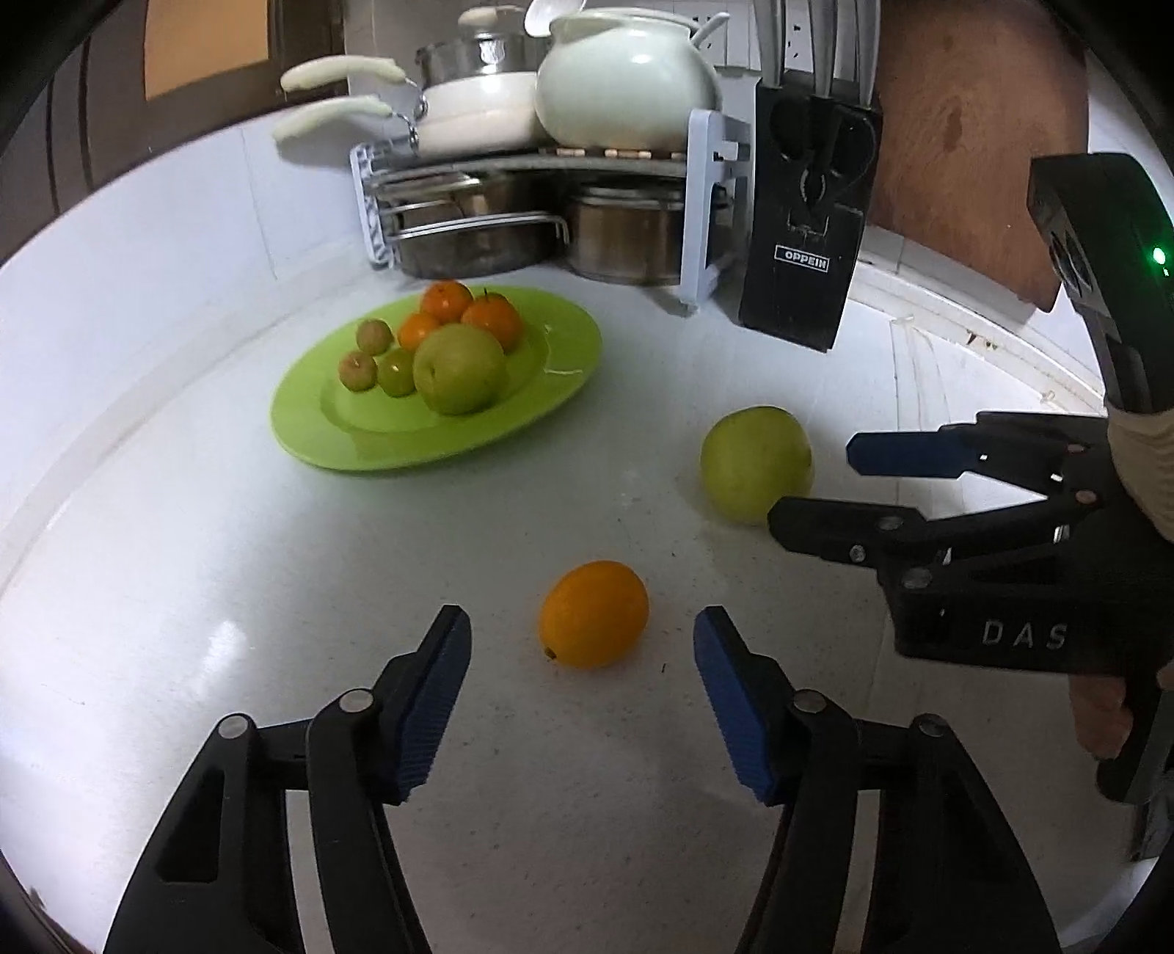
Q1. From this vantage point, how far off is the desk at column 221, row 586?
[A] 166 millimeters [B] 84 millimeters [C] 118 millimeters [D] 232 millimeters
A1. A

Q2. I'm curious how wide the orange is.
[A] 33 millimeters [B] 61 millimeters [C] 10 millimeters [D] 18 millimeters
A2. A

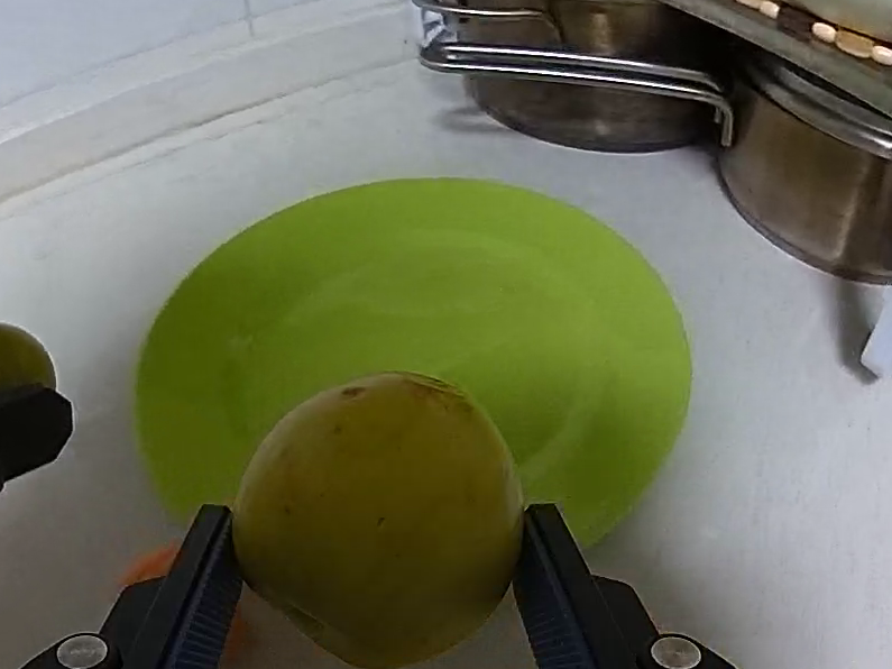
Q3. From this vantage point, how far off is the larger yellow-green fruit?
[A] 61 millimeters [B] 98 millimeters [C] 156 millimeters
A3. B

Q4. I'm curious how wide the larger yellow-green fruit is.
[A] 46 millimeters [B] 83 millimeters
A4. A

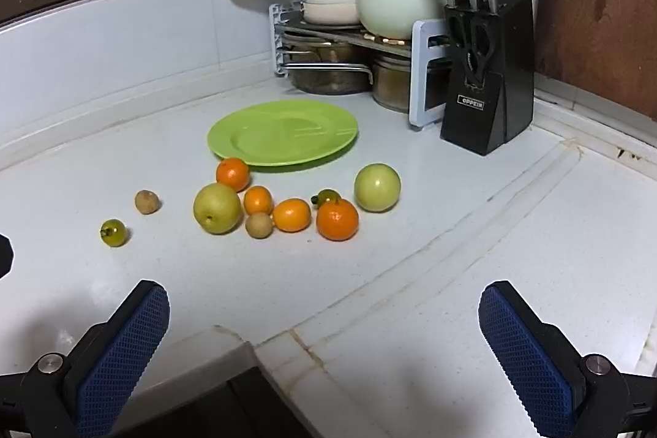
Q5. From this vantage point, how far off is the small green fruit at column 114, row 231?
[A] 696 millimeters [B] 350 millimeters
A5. B

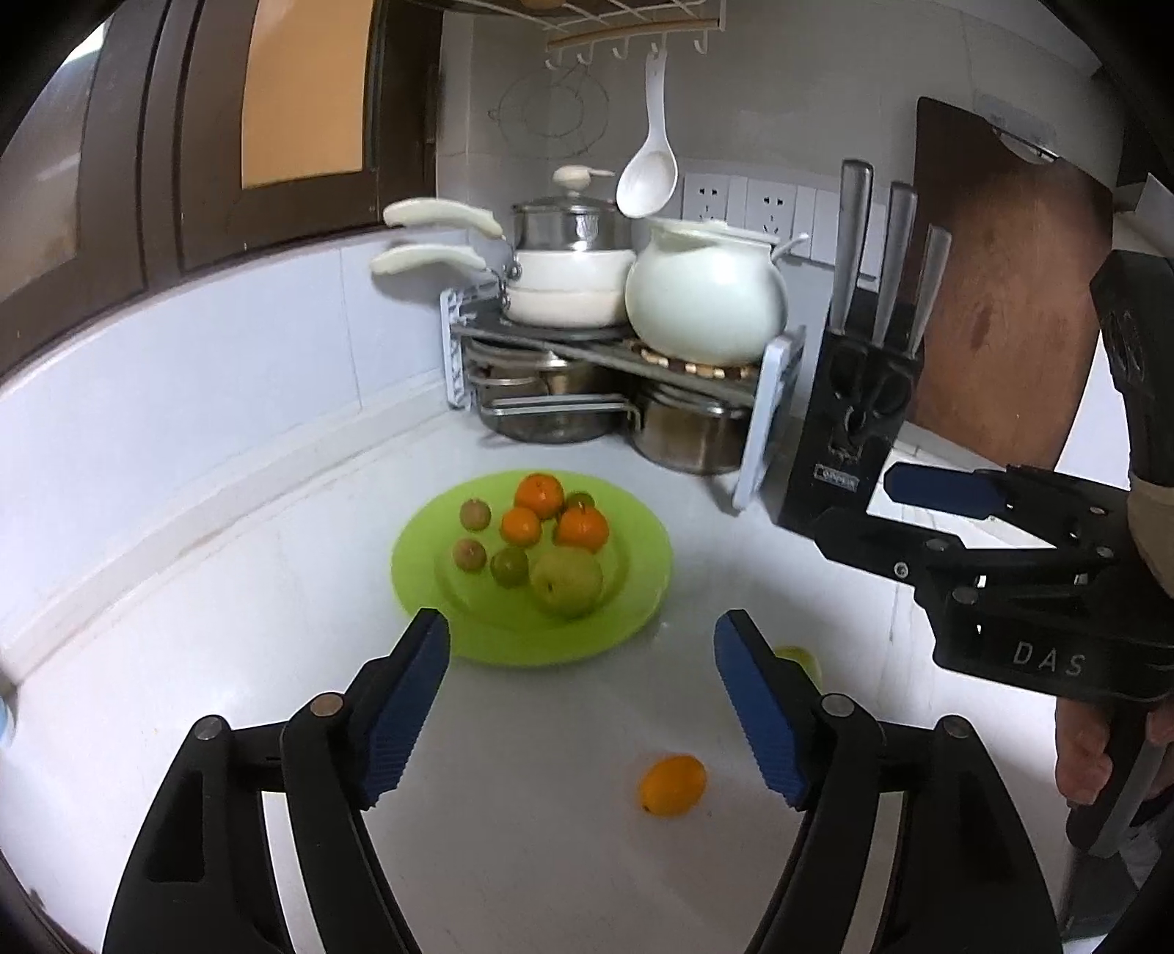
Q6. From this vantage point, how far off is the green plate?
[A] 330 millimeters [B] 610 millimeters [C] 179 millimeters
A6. A

